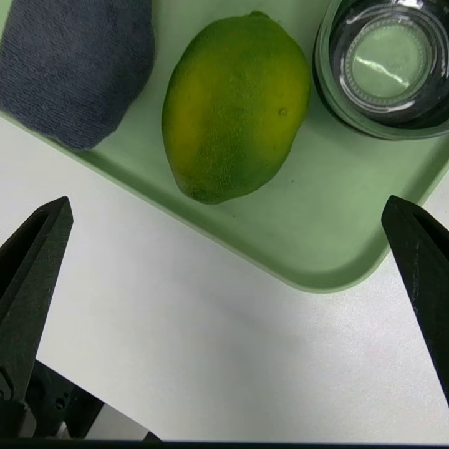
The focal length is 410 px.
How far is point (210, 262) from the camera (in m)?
0.245
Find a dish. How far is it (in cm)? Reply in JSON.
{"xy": [418, 62], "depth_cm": 19.8}
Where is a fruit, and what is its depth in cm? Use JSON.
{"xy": [234, 106], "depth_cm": 16.0}
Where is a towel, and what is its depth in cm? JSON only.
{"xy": [72, 62], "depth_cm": 18.3}
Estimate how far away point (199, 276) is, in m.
0.247
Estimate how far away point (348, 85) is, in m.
0.205
